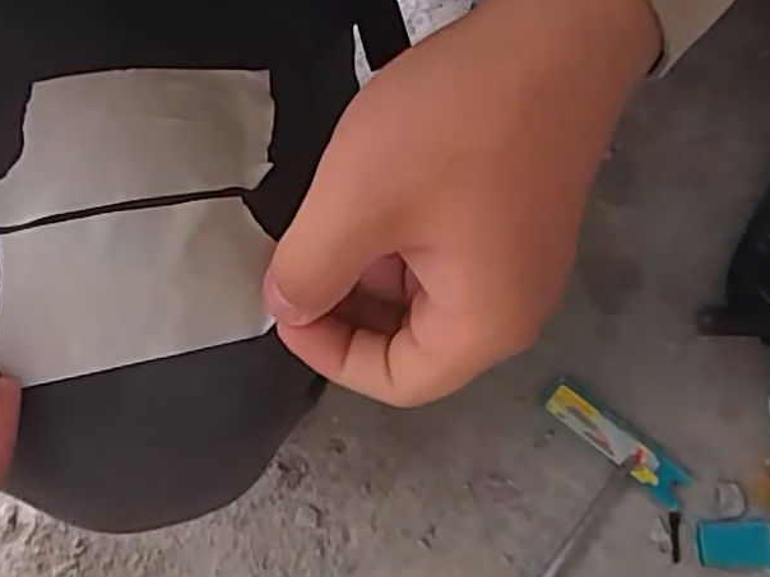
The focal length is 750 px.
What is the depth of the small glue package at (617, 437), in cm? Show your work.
Opposite edges: (551, 387), (678, 492)
True size ≈ 9.4 cm
Size in pixels = √((678 - 551)² + (492 - 387)²) = 165 px
Depth = focal length · true size / size in pixels = 750 · 9.4 / 165 = 42.7 cm
